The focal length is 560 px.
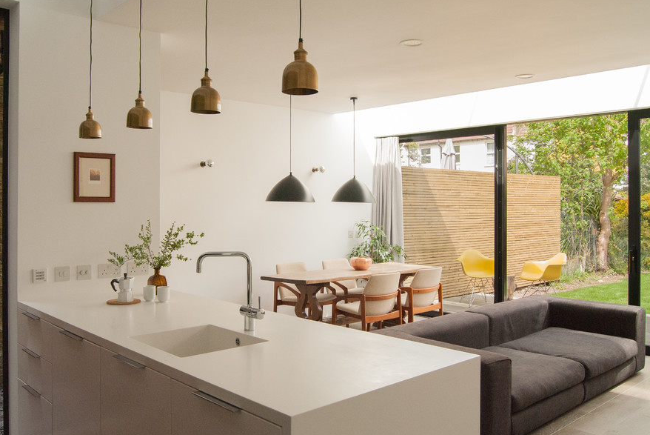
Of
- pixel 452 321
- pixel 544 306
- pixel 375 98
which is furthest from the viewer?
pixel 375 98

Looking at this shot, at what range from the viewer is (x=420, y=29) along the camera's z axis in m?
3.82

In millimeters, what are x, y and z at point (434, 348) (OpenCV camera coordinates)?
(443, 532, 2278)

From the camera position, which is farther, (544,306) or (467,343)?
(544,306)

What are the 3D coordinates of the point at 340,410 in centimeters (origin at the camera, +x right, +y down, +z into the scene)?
(5, 55, 160)

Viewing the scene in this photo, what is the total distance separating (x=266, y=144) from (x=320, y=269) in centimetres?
182

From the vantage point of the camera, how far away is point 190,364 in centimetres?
194

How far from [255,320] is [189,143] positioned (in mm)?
3902

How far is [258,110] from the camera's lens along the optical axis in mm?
6853

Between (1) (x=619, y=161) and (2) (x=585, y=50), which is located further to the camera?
(1) (x=619, y=161)

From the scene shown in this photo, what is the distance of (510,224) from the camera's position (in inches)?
272

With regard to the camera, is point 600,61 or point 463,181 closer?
point 600,61

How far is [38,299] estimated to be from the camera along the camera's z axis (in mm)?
3335

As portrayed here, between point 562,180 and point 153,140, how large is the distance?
4.73 meters

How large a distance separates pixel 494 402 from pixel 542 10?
7.73 feet

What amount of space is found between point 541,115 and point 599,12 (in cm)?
280

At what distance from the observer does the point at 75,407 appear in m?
2.61

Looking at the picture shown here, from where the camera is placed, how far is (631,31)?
3.91 m

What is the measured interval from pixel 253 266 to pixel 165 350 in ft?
13.7

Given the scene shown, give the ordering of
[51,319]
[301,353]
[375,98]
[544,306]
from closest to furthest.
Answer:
[301,353]
[51,319]
[544,306]
[375,98]

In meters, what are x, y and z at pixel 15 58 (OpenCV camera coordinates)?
(-1.87, -0.96, 3.34)

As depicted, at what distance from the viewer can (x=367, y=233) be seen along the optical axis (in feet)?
26.2

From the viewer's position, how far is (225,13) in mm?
3512
